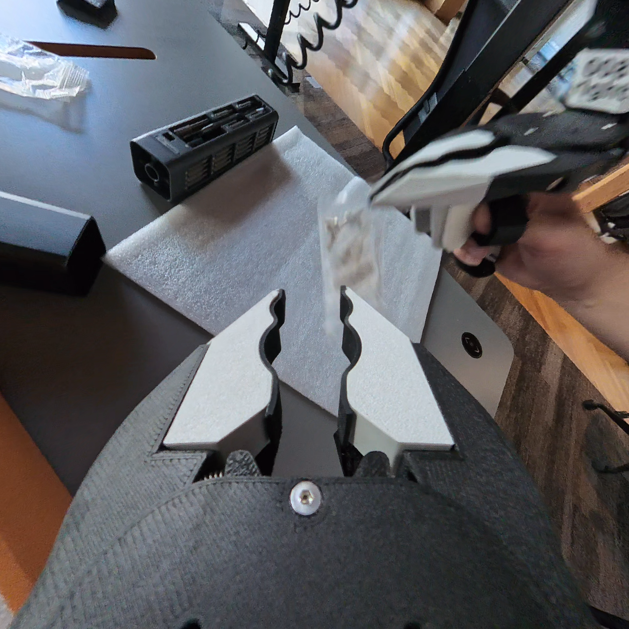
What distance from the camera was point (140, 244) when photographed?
211 millimetres

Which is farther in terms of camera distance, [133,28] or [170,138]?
[133,28]

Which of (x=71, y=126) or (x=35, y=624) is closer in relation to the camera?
(x=35, y=624)

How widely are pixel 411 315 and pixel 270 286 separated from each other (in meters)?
0.169

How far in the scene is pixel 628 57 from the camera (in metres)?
0.147

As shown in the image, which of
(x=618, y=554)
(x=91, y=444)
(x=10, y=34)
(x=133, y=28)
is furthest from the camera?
(x=618, y=554)

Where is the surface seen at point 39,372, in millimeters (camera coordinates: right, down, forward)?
(-165, 35, 158)

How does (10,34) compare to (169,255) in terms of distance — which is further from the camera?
(10,34)

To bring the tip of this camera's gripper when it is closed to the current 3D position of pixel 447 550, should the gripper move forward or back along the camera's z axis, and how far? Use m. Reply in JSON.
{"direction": "back", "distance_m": 0.109}

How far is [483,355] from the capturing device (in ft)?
1.123

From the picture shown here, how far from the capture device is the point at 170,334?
197 millimetres

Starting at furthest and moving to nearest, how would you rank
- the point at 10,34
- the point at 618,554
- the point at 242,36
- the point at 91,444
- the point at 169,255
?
the point at 242,36 > the point at 618,554 > the point at 10,34 > the point at 169,255 > the point at 91,444

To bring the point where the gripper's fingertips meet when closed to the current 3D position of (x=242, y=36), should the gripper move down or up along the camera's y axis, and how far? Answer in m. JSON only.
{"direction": "up", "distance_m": 1.866}

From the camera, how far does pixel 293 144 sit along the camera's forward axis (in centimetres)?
35.2

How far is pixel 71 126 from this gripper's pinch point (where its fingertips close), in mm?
274

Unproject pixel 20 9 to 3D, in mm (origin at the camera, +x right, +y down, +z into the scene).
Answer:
(-292, -304, 262)

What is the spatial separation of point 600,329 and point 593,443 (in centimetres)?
215.2

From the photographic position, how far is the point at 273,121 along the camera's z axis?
30.4cm

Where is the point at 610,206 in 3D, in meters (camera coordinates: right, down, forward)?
(2.956, -1.074, 2.633)

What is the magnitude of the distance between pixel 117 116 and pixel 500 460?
382 millimetres

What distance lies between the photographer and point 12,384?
0.151 meters

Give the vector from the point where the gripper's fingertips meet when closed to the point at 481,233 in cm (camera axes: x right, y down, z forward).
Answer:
(11.3, -4.0, 2.4)

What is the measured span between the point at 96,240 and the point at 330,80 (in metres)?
2.622

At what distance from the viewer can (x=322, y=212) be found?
12.62 inches

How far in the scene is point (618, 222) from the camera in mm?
2569

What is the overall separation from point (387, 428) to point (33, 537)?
121mm

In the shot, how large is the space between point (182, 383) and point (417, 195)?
0.510 ft
